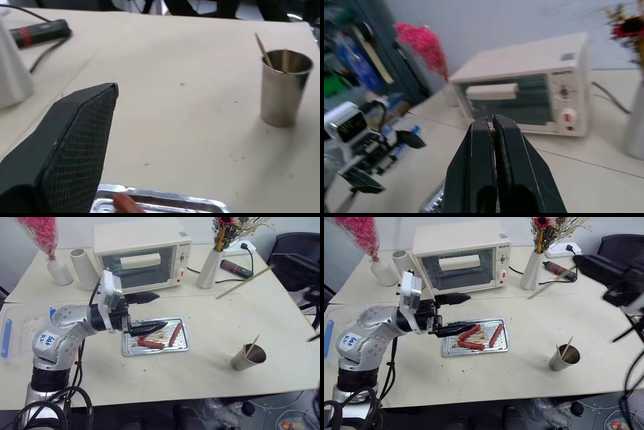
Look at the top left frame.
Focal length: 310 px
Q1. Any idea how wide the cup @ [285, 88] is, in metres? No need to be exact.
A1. The cup @ [285, 88]: about 0.05 m.

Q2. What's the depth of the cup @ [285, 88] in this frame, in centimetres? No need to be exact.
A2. It's roughly 36 cm from the lens.

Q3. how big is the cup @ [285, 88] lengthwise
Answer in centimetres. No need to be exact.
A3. It's about 10 cm long.

